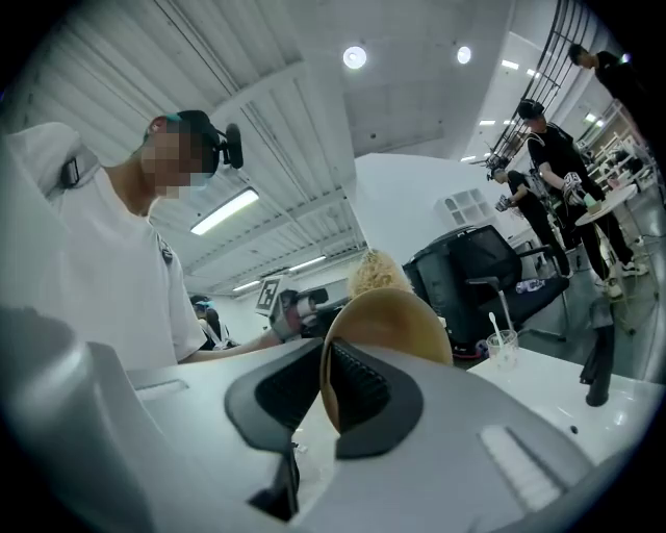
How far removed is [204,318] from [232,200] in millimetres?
1345

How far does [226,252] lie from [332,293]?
3571mm

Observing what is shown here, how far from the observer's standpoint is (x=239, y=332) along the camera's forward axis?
4.758 meters

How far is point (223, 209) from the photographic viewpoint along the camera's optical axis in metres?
1.716

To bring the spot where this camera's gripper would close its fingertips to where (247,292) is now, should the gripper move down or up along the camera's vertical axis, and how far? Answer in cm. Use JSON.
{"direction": "down", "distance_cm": 103.9}

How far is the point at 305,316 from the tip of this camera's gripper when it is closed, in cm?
10.1

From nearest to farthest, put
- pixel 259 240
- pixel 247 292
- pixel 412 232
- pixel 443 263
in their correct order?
pixel 443 263 < pixel 412 232 < pixel 259 240 < pixel 247 292

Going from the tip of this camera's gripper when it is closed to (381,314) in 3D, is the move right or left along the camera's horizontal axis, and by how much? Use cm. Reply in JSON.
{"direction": "right", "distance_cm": 5.2}

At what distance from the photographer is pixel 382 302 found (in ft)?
0.411

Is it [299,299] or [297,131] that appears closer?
[299,299]

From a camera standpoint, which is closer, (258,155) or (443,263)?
(443,263)

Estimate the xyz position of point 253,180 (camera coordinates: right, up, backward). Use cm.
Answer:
(-99.2, 105.5, -181.5)

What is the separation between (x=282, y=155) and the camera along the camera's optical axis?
65.55 inches

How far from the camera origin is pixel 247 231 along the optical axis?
288.3cm

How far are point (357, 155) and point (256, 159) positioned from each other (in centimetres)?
438.4

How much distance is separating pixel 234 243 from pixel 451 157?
8.177 m

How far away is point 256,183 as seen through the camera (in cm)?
189.0

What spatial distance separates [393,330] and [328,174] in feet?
8.161

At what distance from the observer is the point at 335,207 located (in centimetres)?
302.6

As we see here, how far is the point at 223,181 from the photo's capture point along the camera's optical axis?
1677 millimetres

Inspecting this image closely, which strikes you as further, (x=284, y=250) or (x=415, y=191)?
(x=284, y=250)

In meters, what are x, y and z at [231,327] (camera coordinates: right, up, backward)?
(-3.421, -2.321, -4.767)

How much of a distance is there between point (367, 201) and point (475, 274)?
1.481 m

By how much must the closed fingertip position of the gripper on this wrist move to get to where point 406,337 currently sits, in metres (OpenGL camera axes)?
(0.079, -0.019, -0.024)

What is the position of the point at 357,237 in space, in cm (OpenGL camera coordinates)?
(75.5, 62.9, -416.0)

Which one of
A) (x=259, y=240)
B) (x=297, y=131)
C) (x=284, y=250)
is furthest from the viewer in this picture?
(x=284, y=250)

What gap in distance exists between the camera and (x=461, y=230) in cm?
113.9
